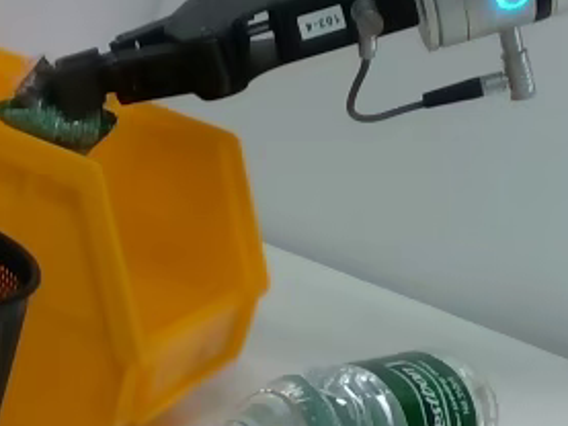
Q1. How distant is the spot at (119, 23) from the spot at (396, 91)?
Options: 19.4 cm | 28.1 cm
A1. 19.4 cm

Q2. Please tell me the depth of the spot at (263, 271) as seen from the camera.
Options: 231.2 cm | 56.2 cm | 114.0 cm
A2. 56.2 cm

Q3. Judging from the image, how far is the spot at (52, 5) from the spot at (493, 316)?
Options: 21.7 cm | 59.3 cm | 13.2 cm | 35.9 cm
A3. 35.9 cm

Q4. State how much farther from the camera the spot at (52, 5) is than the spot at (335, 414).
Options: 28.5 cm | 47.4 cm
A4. 28.5 cm

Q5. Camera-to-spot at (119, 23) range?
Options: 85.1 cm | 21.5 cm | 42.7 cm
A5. 85.1 cm

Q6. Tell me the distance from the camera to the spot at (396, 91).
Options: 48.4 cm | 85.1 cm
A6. 85.1 cm

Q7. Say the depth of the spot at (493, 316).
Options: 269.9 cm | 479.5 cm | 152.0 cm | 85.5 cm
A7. 85.5 cm

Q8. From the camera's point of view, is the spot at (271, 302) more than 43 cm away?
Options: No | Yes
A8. Yes

